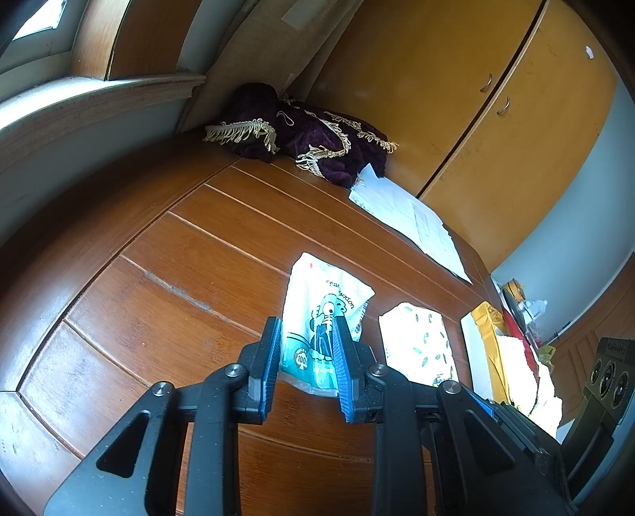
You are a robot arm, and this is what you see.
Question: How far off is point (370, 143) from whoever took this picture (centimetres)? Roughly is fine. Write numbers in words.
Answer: forty-eight centimetres

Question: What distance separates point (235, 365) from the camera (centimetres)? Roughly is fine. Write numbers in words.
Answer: eight centimetres

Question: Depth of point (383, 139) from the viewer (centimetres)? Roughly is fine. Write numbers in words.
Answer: forty-nine centimetres

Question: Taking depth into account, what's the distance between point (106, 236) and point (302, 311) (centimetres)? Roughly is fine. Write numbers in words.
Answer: sixteen centimetres

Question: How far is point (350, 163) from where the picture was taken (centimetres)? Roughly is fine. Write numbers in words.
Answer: forty-one centimetres

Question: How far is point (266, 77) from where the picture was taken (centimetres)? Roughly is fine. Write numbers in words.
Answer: thirty-one centimetres

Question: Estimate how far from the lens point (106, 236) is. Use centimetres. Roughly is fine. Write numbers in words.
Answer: fourteen centimetres

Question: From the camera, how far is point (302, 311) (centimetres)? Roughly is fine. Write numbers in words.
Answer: twelve centimetres

